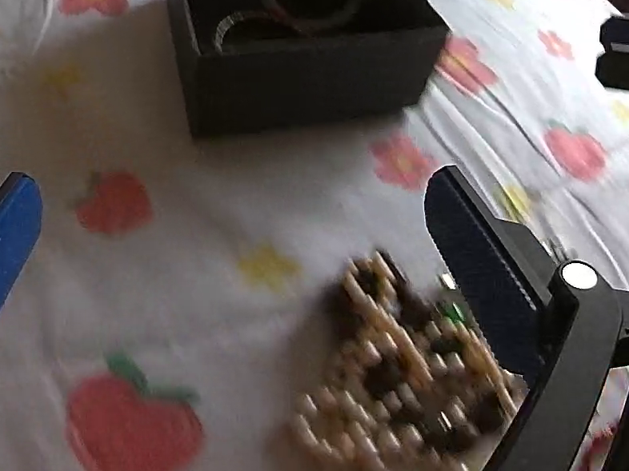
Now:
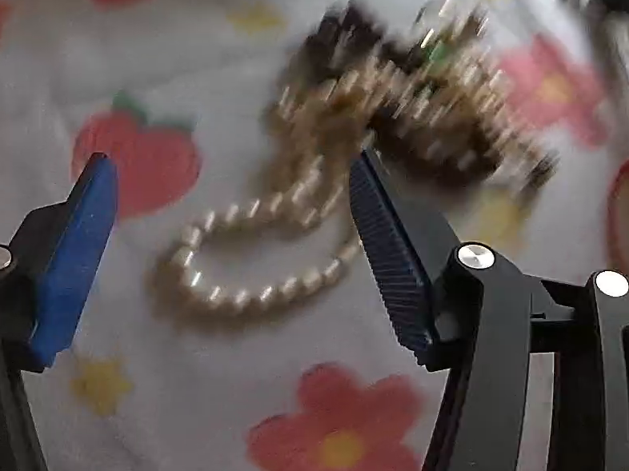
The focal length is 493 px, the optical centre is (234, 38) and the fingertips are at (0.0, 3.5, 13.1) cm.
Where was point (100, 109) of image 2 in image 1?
[93, 369]
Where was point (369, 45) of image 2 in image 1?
[392, 303]
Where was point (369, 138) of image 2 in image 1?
[386, 416]
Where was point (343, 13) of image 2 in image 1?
[369, 267]
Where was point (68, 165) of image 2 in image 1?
[62, 430]
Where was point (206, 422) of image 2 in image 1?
out of view
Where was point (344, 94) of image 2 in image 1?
[364, 367]
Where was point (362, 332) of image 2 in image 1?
out of view
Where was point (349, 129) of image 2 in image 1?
[366, 409]
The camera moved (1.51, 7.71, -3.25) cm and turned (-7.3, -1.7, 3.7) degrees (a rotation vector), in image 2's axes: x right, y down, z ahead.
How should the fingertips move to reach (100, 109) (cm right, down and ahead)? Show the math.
In image 1: (93, 369)
Lens distortion: too large to triangulate
Depth ≈ 19.7 cm
Right of the camera ≈ -5.5 cm
Down from the camera ≈ 2.9 cm
From the fingertips = (right, down, depth) - fingertips = (-5.5, 2.9, 19.7) - (0.0, 3.5, 13.1) = (-5.5, -0.6, 6.6) cm
Would closing now pinch that exact spot? no
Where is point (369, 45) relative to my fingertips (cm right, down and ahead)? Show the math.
In image 1: (392, 303)
Lens distortion: too large to triangulate
Depth ≈ 21.0 cm
Right of the camera = (x - centre x) · depth / focal length = (369 - 234) · 21.0 / 493 = 5.8 cm
Down from the camera = (y - centre y) · depth / focal length = (45 - 38) · 21.0 / 493 = 0.3 cm
From the fingertips = (right, down, depth) - fingertips = (5.8, 0.3, 21.0) - (0.0, 3.5, 13.1) = (5.8, -3.2, 7.9) cm
Would closing now pinch that exact spot? no
